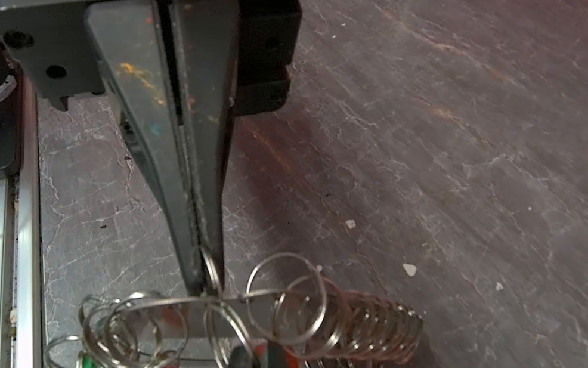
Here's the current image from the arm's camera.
Distance of the spot at <445, 243> from camera < 60 cm? (yes/no)
Yes
Is the spot at <479, 48> farther from the camera than the spot at <36, 108>? (yes/no)
Yes
Tell me the distance from the viewpoint to the spot at <327, 20>. Use centimeters. No need to be exact. Tell me briefly.
That's 47 cm.
